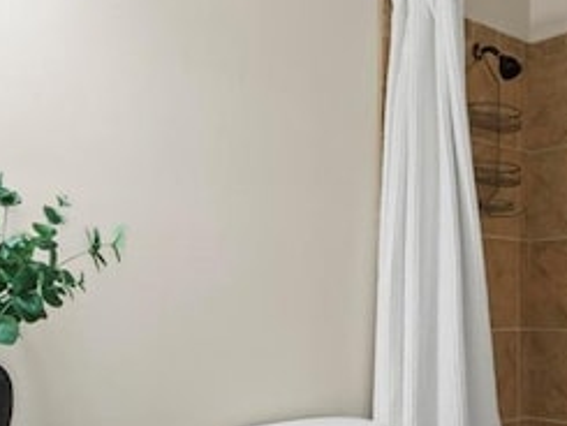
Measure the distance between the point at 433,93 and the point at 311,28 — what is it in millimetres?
411

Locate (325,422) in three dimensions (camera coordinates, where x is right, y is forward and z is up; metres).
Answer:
(0.11, 1.89, -0.57)

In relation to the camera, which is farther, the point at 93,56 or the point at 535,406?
the point at 535,406

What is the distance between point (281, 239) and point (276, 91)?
0.41 metres

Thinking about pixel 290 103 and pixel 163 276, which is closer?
pixel 163 276

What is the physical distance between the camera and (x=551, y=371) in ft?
8.60

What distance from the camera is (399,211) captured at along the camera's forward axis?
7.04ft

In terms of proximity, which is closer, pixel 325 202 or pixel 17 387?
pixel 17 387

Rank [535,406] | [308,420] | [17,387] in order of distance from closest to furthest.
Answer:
1. [17,387]
2. [308,420]
3. [535,406]

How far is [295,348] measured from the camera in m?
2.01

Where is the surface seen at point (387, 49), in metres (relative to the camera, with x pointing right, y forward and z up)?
(0.32, 2.32, 0.49)

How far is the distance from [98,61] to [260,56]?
1.61 ft

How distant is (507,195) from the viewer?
2736mm

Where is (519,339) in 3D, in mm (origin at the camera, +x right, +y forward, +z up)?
(898, 2720, -490)

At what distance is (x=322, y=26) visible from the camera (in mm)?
2195

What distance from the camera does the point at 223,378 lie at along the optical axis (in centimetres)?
184

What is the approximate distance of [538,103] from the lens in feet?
9.24

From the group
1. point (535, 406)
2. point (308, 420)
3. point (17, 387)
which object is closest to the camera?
point (17, 387)

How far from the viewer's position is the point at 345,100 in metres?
2.23

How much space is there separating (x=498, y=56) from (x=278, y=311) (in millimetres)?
1376

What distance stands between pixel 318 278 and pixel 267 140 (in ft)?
1.40

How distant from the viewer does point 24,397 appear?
4.95 ft

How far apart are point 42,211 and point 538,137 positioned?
195 centimetres
